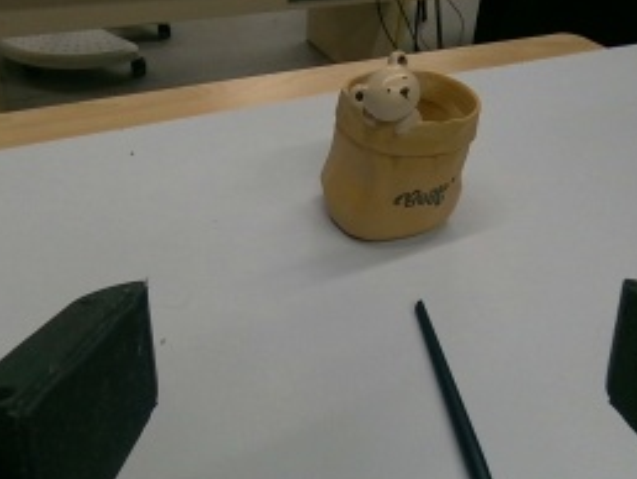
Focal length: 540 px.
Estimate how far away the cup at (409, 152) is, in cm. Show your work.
Physical size ≈ 7.5 cm
Endpoints: (334, 134), (463, 166)
Apparent size = sqrt((463 - 334)^2 + (166 - 134)^2) = 133 px
Depth = focal length * physical size / apparent size = 540 * 7.5 / 133 = 30.5 cm
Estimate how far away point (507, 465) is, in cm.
22.4
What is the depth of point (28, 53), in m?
1.647
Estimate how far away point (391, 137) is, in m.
0.272
